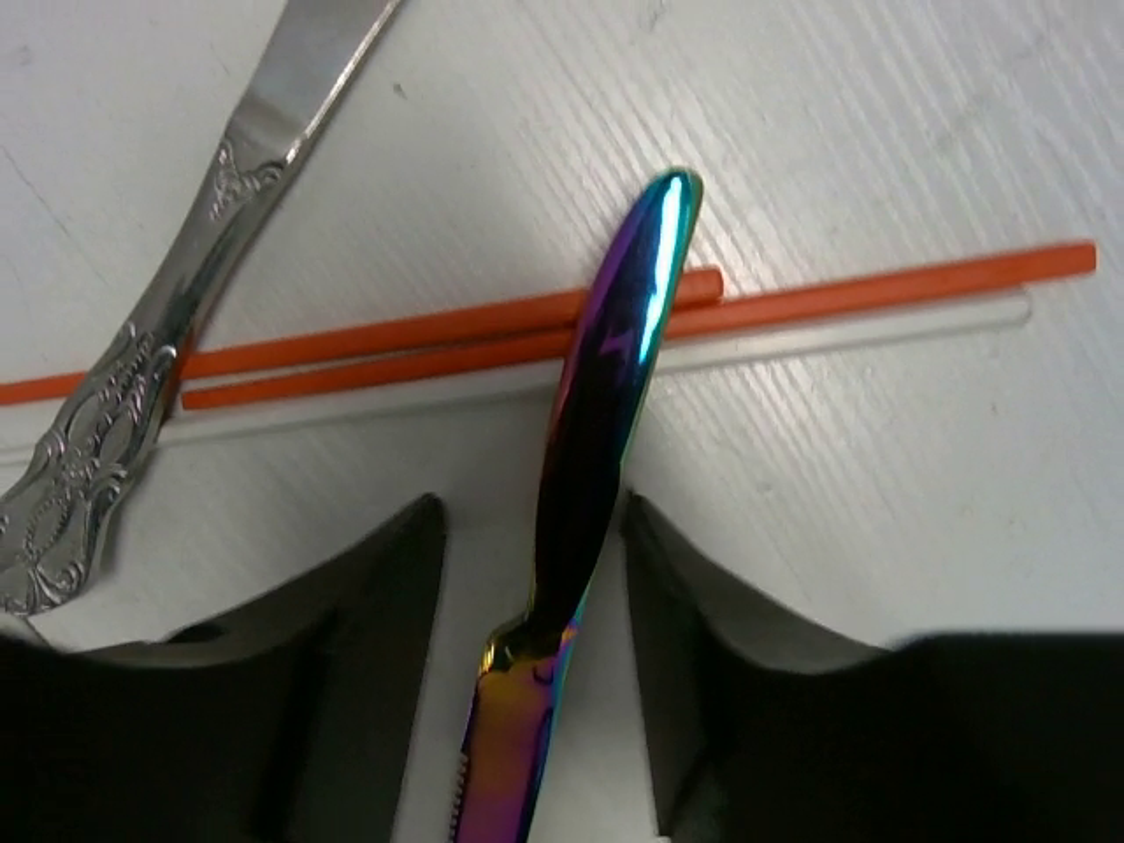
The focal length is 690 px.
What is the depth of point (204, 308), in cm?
14.0
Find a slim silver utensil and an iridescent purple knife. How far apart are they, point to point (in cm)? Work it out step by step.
Slim silver utensil: pixel (88, 461), depth ≈ 14.4 cm
Iridescent purple knife: pixel (615, 350), depth ≈ 13.0 cm
Gap in the image plane ≈ 11.3 cm
Depth gap = 14.4 - 13.0 = 1.4 cm
Distance = √(gap in the image plane² + depth gap²) = √(11.3² + 1.4²) = 11.4 cm
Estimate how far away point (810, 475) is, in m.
0.149
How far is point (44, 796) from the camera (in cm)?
4.0
